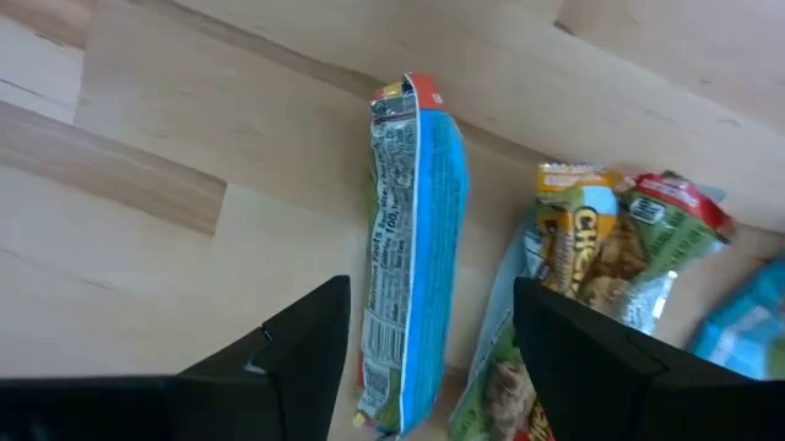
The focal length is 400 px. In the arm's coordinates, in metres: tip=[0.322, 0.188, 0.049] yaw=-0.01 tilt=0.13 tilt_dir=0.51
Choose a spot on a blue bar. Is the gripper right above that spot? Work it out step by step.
Blue bar: pixel (412, 245)
Going straight down, the gripper lands at: (424, 276)
Offset right in the image ≈ -0.004 m
Offset up in the image ≈ 0.011 m
Image right, in the arm's axes = (cos(yaw), sin(yaw)) = (cos(-0.01), sin(-0.01)) = (1.000, -0.010)
Image up, in the arm's axes = (-sin(yaw), cos(yaw)) = (0.010, 1.000)
Move = offset right * image right + offset up * image up = -0.004 * (1.000, -0.010) + 0.011 * (0.010, 1.000) = (-0.004, 0.011) m
New position = tip + move = (0.322, 0.188) + (-0.004, 0.011) = (0.318, 0.199) m
Distance to move = sqrt((-0.004)^2 + 0.011^2) = 0.012 m
Lined up (within 0.02 m)? 0.012 < 0.02, so yes
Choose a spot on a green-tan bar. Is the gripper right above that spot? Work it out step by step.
Green-tan bar: pixel (577, 270)
Going straight down, the gripper lands at: (424, 276)
Offset right in the image ≈ 0.050 m
Offset up in the image ≈ 0.000 m
Image right, in the arm's axes = (cos(yaw), sin(yaw)) = (cos(-0.01), sin(-0.01)) = (1.000, -0.010)
Image up, in the arm's axes = (-sin(yaw), cos(yaw)) = (0.010, 1.000)
Move = offset right * image right + offset up * image up = 0.050 * (1.000, -0.010) + 0.000 * (0.010, 1.000) = (0.050, -0.001) m
New position = tip + move = (0.322, 0.188) + (0.050, -0.001) = (0.372, 0.187) m
Distance to move = sqrt(0.050^2 + (-0.001)^2) = 0.050 m
Lined up (within 0.02 m)? 0.050 >= 0.02, so no
